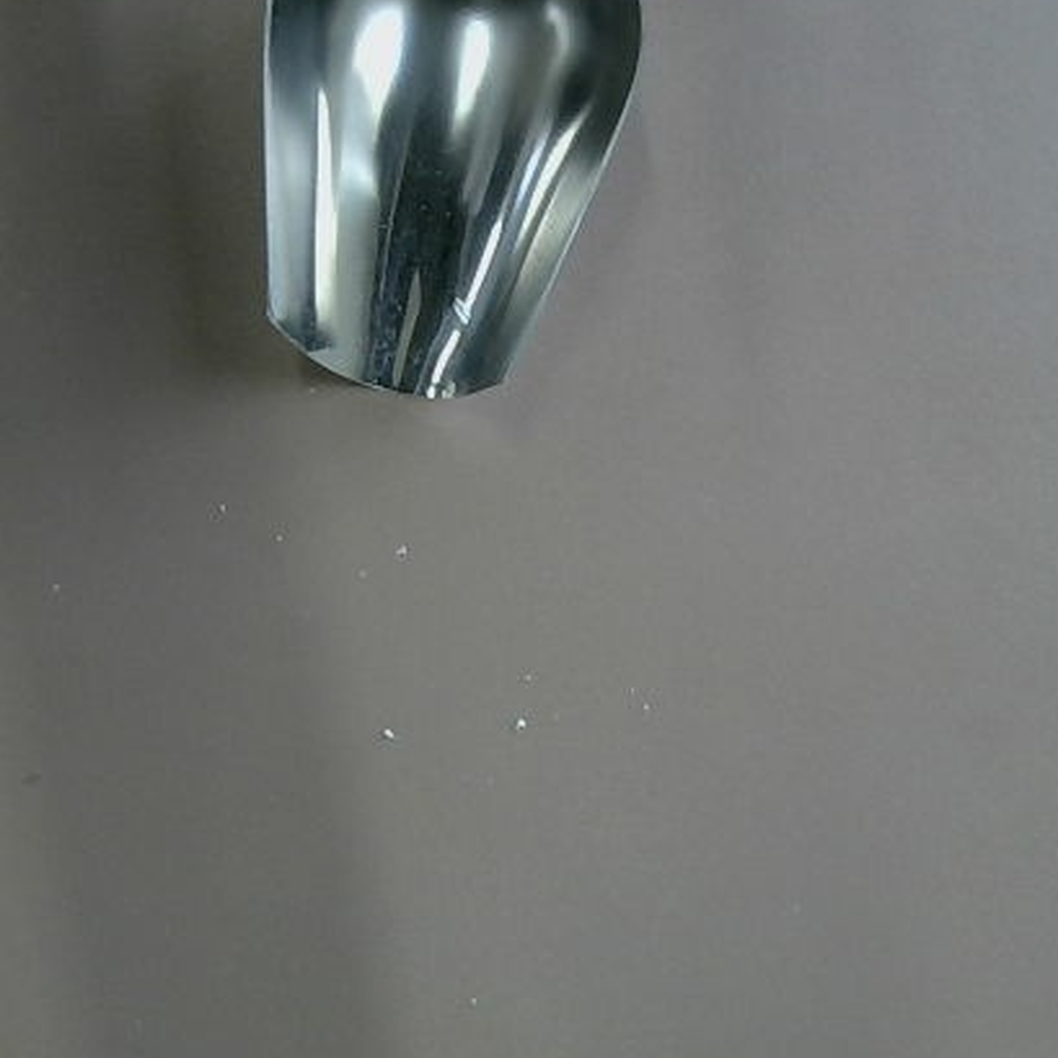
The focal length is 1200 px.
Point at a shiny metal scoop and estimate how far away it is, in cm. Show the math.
Location: (456, 21)
Edge pixels: (267, 118), (619, 118)
Span in pixels = 619 − 267 = 352 px
True span ≈ 9.3 cm
Distance = focal length × true span ÷ span in pixels = 1200 × 9.3 ÷ 352 = 31.7 cm
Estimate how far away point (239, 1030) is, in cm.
36.3
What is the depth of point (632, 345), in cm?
35.5
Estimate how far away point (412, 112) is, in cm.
32.3
